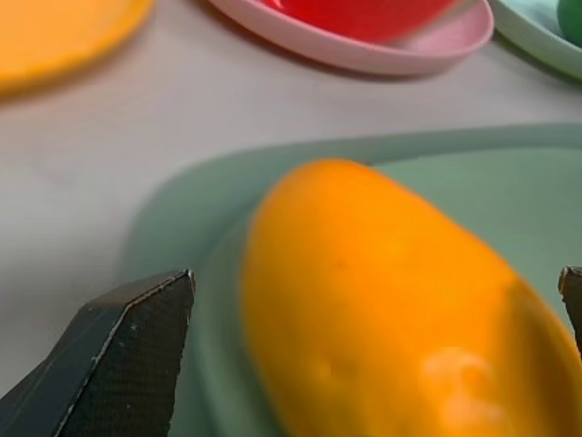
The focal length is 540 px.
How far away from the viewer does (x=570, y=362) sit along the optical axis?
0.094 metres

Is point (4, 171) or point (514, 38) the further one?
point (514, 38)

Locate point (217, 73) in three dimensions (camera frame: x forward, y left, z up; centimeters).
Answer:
(23.9, 3.1, 6.3)

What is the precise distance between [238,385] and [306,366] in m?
0.033

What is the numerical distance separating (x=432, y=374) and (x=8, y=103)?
0.173 meters

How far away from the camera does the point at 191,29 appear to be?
0.256 metres

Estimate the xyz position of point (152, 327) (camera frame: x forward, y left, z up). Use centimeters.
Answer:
(8.2, 2.1, -1.6)

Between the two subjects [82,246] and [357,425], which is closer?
[357,425]

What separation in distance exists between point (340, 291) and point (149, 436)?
1.56 inches

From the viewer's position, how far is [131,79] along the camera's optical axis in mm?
219

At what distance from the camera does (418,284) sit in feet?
0.312

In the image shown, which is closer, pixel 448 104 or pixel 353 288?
pixel 353 288

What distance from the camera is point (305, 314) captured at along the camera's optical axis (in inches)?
3.91

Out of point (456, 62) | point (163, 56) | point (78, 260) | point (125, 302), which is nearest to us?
point (125, 302)

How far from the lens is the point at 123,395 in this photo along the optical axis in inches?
2.79

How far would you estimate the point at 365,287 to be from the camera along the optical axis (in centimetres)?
9.6

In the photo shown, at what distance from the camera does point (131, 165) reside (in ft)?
0.612

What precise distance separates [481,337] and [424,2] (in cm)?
19.8

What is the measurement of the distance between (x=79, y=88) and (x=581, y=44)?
327mm

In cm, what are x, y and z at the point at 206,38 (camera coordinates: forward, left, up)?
(25.5, 3.8, 8.3)

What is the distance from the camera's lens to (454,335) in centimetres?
8.9

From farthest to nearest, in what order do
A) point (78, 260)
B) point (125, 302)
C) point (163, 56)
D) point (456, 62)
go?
point (456, 62)
point (163, 56)
point (78, 260)
point (125, 302)

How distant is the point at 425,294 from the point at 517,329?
0.72 inches
